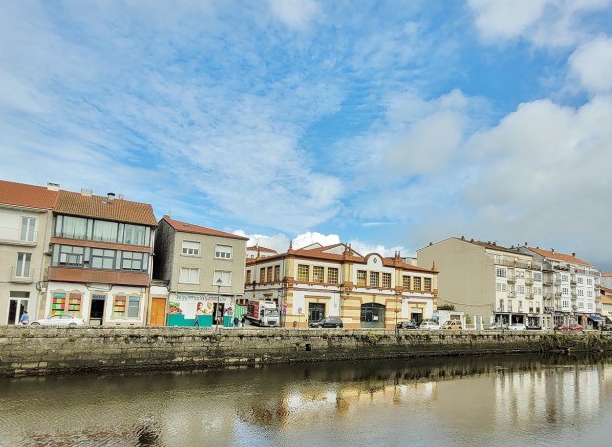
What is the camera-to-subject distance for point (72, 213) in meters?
33.4

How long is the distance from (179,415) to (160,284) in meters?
21.4

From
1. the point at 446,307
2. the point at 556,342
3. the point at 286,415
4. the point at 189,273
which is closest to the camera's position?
the point at 286,415

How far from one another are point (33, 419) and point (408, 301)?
38850 millimetres

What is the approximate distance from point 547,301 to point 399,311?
3442 centimetres

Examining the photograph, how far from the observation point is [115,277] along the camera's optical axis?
33.5 meters

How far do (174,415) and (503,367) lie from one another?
2700 centimetres

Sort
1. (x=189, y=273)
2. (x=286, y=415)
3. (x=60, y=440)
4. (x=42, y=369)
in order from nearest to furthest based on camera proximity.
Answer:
(x=60, y=440) < (x=286, y=415) < (x=42, y=369) < (x=189, y=273)

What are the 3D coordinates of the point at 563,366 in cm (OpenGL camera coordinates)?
(2179, -1218, -3535)

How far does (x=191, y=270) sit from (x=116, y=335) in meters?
11.5

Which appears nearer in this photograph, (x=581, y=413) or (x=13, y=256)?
(x=581, y=413)

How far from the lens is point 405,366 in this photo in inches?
1274

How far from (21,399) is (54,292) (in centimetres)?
1537

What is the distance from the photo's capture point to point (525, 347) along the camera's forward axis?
43.6 meters

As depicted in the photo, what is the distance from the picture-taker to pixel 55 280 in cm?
3177

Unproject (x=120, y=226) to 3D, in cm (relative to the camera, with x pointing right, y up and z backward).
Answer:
(-1386, -44, -3461)

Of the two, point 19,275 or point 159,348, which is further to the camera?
point 19,275

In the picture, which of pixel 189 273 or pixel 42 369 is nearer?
pixel 42 369

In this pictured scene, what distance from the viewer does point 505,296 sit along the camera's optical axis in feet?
200

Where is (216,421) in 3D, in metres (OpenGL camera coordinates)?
(-3.12, -7.06, -15.32)

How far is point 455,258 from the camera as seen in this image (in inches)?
2499

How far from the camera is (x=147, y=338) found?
2647cm

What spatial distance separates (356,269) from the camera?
4562 cm
